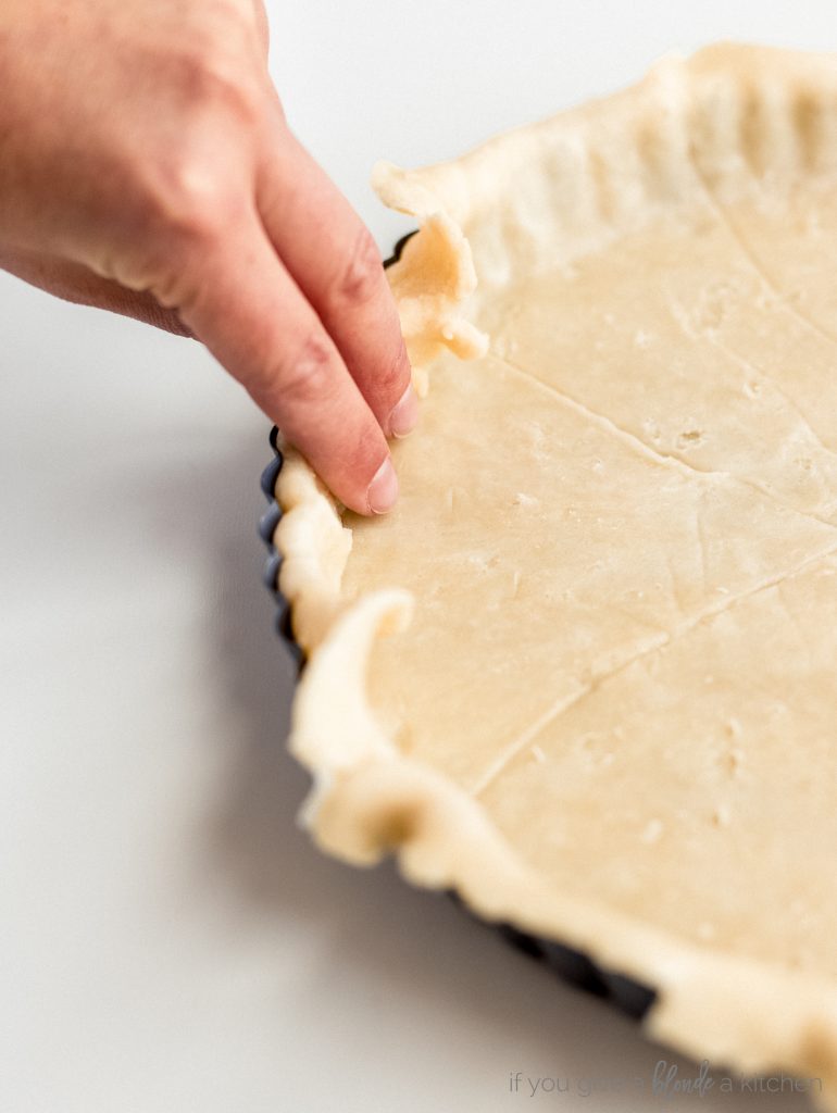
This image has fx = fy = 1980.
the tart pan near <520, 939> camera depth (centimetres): 45.4
